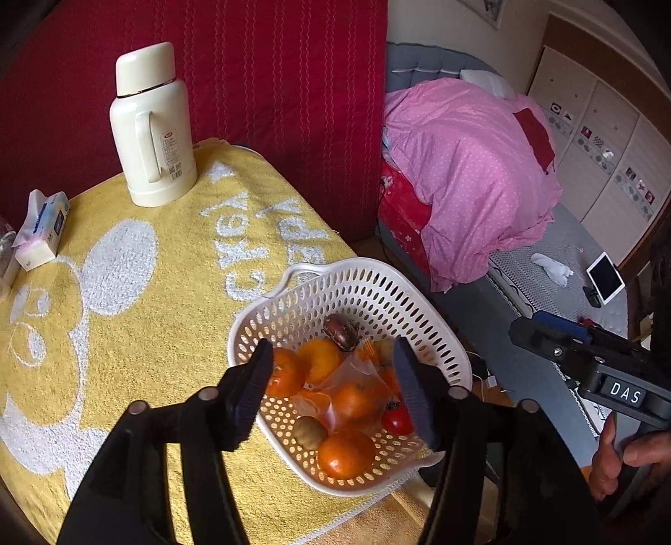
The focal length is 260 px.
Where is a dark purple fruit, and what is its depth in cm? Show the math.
Pixel: (340, 331)
Edges: (328, 316), (354, 349)
Size in the image = √((354 − 328)² + (349 − 316)²) = 42 px
Actual size ≈ 3.9 cm
Distance = focal length × actual size ÷ size in the image = 260 × 3.9 ÷ 42 = 24.1 cm
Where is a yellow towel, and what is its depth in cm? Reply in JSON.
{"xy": [138, 336], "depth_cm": 21.3}
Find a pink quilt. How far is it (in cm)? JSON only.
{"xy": [470, 168], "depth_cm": 82.5}
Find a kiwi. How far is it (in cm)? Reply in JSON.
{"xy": [308, 432], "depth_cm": 16.0}
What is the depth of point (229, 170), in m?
0.39
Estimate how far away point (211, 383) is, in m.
0.21
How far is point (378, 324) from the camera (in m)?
0.26
